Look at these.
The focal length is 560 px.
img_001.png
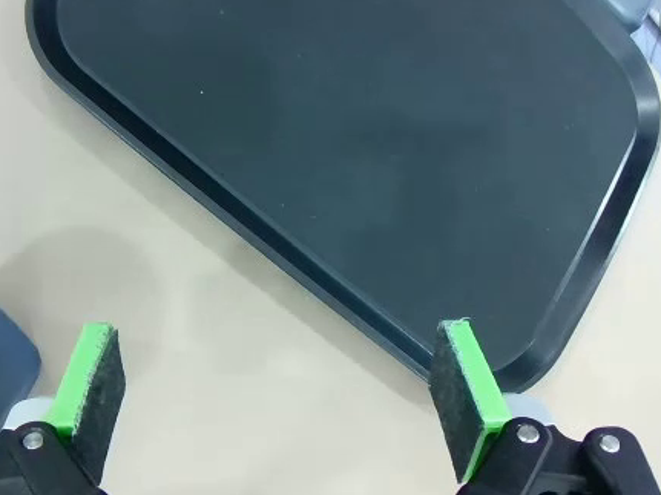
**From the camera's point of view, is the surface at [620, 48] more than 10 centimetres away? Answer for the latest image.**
Yes

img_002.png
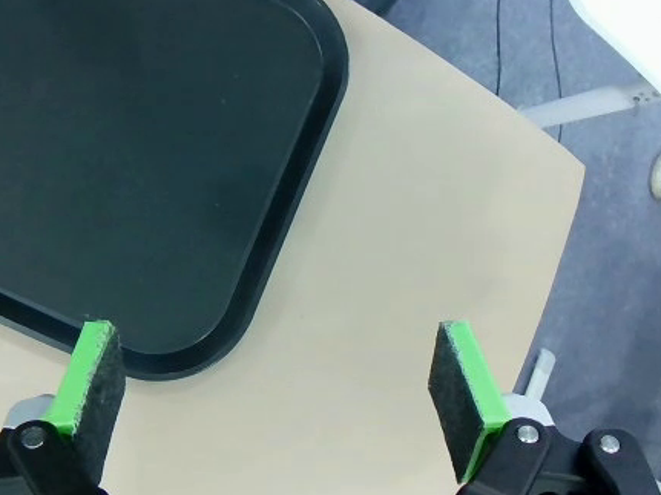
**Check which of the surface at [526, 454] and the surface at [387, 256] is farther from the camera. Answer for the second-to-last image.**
The surface at [387, 256]

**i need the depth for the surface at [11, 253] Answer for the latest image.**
29 centimetres

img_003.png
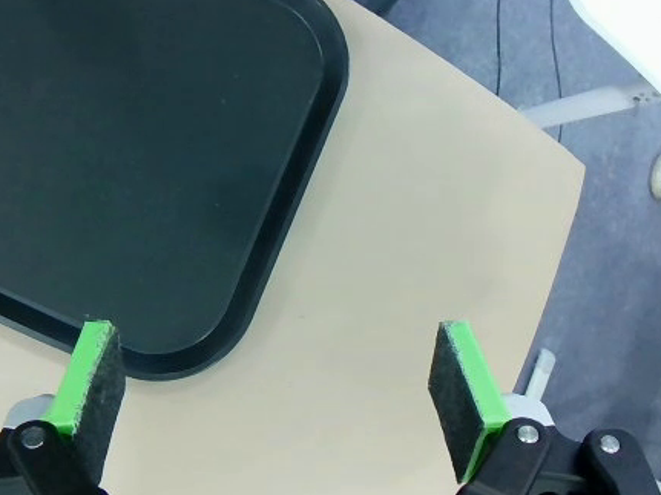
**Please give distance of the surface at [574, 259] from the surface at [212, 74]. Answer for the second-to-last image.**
148 centimetres

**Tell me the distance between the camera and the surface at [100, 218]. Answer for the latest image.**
31 centimetres

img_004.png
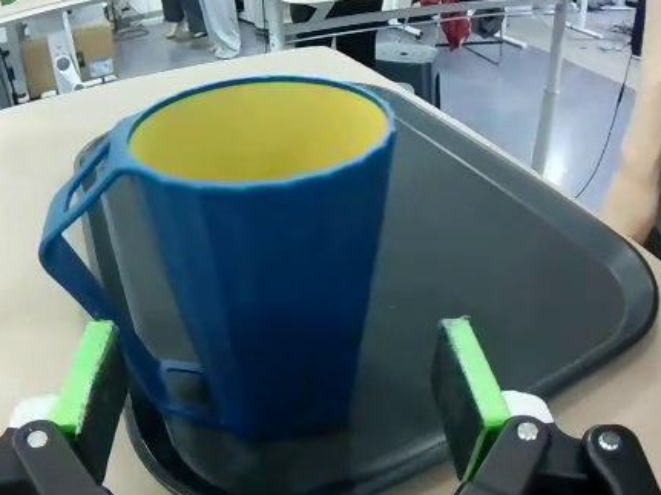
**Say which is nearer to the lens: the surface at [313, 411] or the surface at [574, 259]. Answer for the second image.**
The surface at [313, 411]

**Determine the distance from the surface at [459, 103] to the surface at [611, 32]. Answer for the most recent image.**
240 centimetres

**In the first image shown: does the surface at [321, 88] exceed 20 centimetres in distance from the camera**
Yes

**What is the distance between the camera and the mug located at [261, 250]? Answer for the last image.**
14 centimetres

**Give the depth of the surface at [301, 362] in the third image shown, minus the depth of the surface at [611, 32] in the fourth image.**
-369 centimetres

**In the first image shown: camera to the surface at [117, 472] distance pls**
24 centimetres

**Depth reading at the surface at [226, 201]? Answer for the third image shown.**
33 centimetres

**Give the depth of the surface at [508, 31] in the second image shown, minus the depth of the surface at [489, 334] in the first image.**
119 centimetres

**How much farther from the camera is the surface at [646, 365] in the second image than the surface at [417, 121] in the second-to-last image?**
133 centimetres

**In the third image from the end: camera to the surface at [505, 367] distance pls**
42 centimetres

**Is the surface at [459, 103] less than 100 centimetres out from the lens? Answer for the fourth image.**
No

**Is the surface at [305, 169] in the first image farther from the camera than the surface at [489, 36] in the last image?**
No

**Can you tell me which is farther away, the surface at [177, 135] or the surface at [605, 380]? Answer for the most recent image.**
The surface at [605, 380]

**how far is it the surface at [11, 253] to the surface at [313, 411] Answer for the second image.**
22 centimetres

